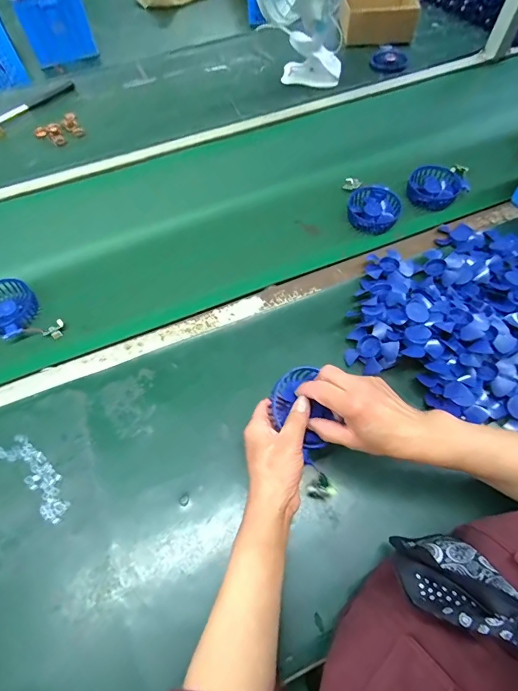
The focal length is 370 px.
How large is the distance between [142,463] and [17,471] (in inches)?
5.93

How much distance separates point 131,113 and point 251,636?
0.995 m

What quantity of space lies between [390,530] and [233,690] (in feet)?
0.715

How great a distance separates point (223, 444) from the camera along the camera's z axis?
46.7 centimetres

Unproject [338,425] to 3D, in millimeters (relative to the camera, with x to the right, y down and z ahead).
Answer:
(84, 86, 393)

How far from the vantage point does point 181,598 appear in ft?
1.267

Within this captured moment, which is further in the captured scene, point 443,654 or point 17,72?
point 17,72

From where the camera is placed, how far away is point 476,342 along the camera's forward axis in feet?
1.558

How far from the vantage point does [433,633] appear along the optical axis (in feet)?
0.834

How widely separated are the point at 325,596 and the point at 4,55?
6.438 ft

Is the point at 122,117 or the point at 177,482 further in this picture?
the point at 122,117

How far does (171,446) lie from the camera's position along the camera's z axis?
0.464m

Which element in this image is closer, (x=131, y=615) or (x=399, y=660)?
(x=399, y=660)

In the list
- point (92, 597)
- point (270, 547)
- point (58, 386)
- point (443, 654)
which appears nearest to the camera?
point (443, 654)

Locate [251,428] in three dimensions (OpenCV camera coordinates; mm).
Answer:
(-8, 91, 402)

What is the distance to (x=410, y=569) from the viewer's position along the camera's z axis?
0.299m

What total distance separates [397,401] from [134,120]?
85.0 cm

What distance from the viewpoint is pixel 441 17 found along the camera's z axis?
1133mm

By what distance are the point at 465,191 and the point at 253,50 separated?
0.710 metres

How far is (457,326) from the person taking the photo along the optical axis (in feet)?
1.597

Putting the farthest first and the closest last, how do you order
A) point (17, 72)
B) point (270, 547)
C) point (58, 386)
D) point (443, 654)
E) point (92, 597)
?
point (17, 72) > point (58, 386) > point (92, 597) > point (270, 547) > point (443, 654)

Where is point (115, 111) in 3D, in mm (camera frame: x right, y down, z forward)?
(-330, -537, 856)

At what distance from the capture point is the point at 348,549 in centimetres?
41.1
